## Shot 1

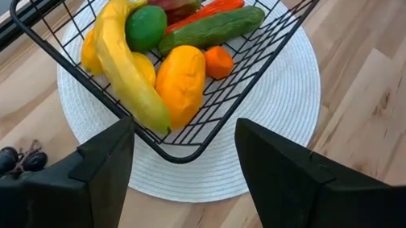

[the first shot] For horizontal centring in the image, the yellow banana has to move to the right.
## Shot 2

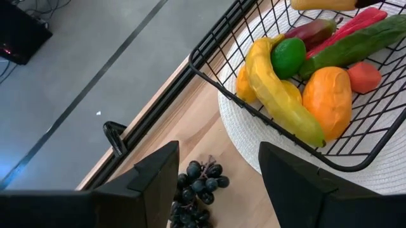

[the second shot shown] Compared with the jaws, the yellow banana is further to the right in the image.
